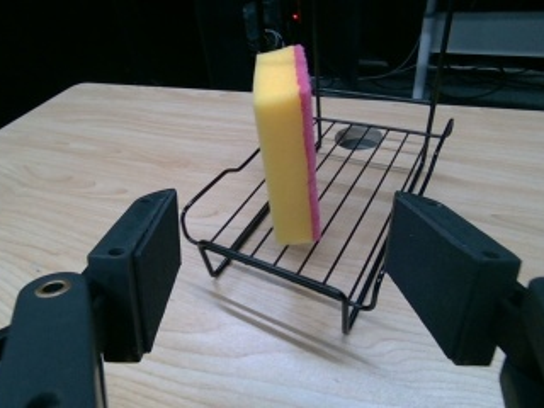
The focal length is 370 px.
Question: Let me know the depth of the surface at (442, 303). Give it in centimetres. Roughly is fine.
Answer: 8 cm

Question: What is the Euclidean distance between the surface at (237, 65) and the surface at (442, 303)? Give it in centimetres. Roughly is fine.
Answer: 143 cm

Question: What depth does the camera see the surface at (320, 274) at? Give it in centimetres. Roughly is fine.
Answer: 27 cm

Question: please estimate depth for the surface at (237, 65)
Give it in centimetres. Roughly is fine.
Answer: 139 cm

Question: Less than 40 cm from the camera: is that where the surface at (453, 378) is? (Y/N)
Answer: Y

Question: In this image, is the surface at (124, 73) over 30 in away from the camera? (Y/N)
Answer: Y

